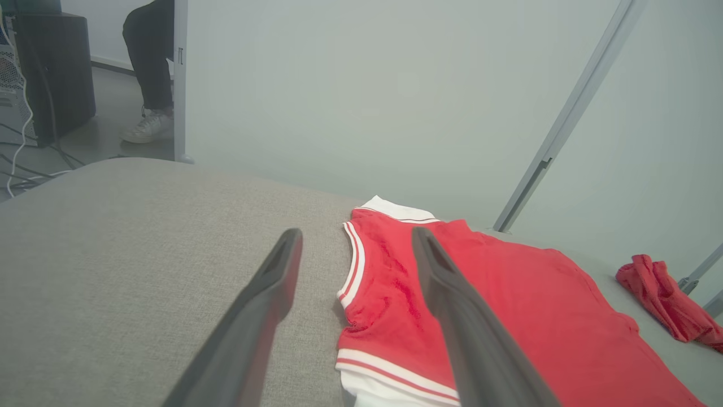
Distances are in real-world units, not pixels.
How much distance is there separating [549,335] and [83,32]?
6.292 ft

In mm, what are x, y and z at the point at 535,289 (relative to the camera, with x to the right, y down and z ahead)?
(244, 102, 381)

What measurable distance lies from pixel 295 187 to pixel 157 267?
26.5 cm

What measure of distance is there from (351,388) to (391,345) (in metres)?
0.051

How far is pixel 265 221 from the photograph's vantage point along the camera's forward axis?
0.354 m

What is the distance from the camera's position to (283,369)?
20.6cm

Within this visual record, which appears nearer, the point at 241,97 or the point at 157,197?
the point at 157,197

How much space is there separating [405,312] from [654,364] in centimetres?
33.3

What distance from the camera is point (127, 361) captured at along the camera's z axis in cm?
18.2

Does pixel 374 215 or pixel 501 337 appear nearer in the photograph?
pixel 501 337

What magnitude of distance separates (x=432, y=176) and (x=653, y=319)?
1.816 feet

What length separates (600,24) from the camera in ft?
2.080

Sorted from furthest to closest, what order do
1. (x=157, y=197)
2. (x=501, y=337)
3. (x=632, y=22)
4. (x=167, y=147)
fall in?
1. (x=167, y=147)
2. (x=632, y=22)
3. (x=157, y=197)
4. (x=501, y=337)

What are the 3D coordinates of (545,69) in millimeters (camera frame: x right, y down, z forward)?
(469, -375, 684)

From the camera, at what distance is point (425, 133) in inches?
29.69

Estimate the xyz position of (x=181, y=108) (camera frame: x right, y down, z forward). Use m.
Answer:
(-0.458, -0.276, 0.695)

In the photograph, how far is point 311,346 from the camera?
227mm

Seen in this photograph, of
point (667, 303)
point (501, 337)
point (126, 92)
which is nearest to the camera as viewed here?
point (501, 337)

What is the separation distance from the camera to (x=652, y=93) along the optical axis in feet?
2.363

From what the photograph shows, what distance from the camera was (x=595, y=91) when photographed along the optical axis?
28.12 inches

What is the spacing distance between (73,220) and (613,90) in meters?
1.129

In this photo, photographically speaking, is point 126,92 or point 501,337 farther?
point 126,92

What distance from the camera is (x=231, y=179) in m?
0.449
